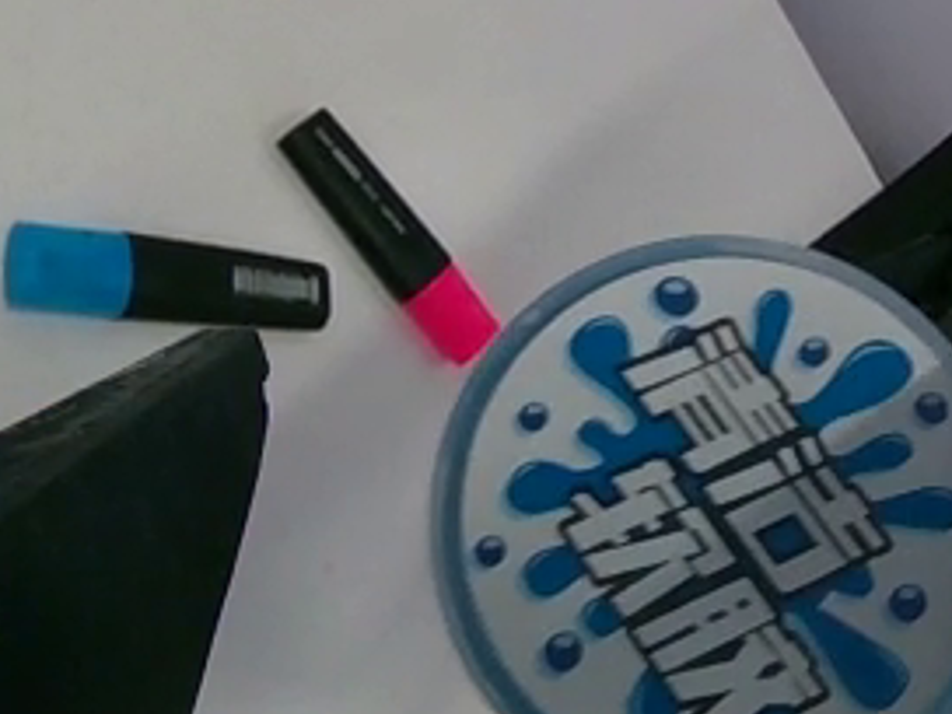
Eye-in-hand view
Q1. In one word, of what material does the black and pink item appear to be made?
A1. Plastic

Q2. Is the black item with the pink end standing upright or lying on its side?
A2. It is lying on its side.

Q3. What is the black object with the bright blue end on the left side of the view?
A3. It appears to be a highlighter pen.

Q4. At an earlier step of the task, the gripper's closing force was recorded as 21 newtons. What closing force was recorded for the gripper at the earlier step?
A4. 21 newtons

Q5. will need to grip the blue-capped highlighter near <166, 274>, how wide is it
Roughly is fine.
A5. Around 1 inch across.

